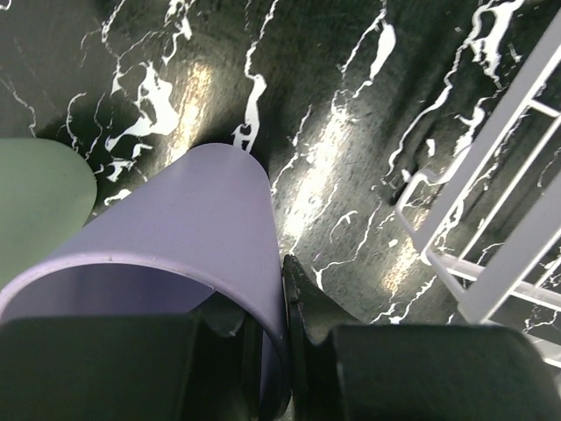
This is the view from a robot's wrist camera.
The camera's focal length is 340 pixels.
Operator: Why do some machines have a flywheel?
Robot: A flywheel stores rotational energy and helps keep the machine's speed steady.
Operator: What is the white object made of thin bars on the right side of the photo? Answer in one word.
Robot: Rack
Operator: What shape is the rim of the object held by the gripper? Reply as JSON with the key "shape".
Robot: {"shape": "round"}
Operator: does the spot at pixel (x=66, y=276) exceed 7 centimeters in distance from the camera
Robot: Yes.
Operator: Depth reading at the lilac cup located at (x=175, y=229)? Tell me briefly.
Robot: 8.6 centimeters, roughly.
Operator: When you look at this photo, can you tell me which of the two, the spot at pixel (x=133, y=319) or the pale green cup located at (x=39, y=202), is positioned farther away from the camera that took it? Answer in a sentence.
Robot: The pale green cup located at (x=39, y=202) is further.
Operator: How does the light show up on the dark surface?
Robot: As bright, streaky reflections
